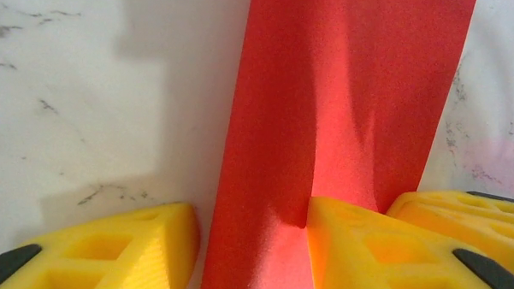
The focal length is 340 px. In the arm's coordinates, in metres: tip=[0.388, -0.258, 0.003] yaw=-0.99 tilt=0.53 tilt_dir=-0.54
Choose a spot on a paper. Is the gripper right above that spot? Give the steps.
Paper: pixel (355, 33)
Where the gripper would land: (246, 213)
Gap right in the picture ≈ 0.032 m
Gap up in the picture ≈ 0.050 m
Picture right, in the arm's axes = (cos(yaw), sin(yaw)) = (cos(-0.99), sin(-0.99)) = (0.549, -0.836)
Picture up, in the arm's axes = (-sin(yaw), cos(yaw)) = (0.836, 0.549)
Move = gap right × picture right + gap up × picture up = 0.032 × (0.549, -0.836) + 0.050 × (0.836, 0.549) = (0.059, 0.001) m
Goal = tip + move = (0.388, -0.258) + (0.059, 0.001) = (0.447, -0.257) m
Distance to move = √(0.059² + 0.001²) = 0.059 m
Lined up (within 0.02 m)? 0.059 ≥ 0.02, so no
